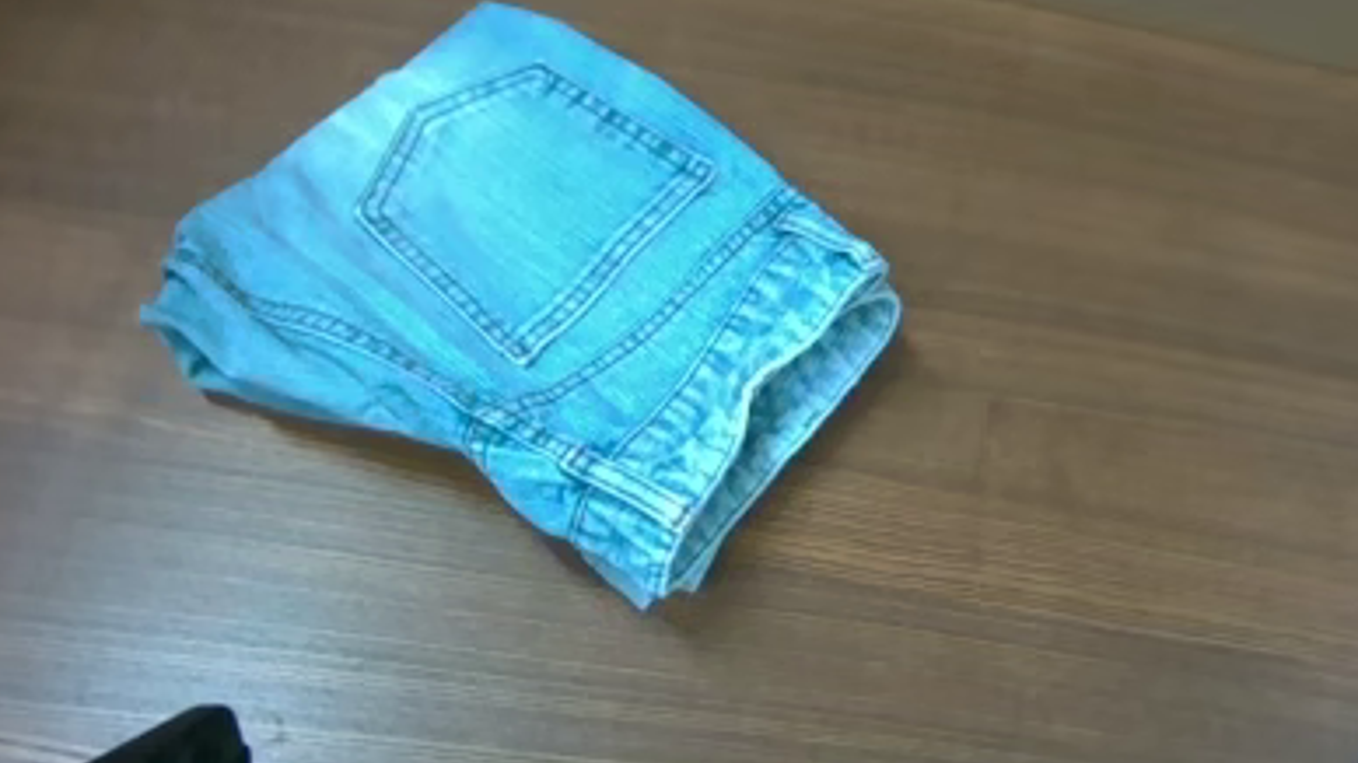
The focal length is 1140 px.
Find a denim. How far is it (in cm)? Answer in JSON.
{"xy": [519, 274], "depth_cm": 49.6}
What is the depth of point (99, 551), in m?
0.444
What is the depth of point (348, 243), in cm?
47.9
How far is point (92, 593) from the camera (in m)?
0.435
